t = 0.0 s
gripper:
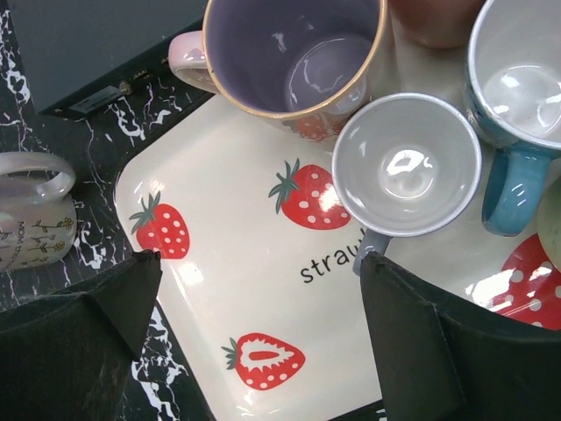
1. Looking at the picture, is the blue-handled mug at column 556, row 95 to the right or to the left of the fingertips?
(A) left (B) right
(B)
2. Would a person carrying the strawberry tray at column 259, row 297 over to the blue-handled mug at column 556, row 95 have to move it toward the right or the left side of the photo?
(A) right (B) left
(A)
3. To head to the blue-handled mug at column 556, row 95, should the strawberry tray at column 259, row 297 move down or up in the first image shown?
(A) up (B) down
(A)
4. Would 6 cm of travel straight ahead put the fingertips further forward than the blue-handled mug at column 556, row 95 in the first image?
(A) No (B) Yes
(A)
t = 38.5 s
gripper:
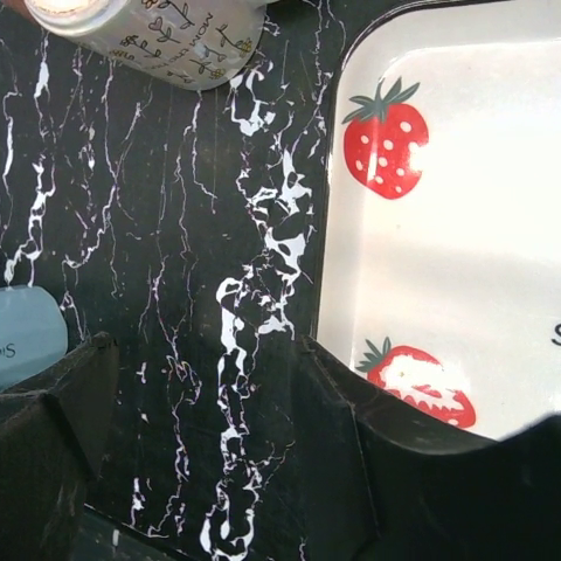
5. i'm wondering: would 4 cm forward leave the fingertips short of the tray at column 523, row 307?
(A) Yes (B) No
(A)
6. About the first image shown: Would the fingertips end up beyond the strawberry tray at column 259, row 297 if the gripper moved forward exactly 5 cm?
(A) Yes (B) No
(B)
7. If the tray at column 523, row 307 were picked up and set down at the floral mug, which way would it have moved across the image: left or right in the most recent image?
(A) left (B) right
(A)
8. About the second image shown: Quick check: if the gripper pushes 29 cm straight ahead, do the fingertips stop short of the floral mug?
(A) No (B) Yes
(A)
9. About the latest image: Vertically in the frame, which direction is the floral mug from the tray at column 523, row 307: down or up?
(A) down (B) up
(B)
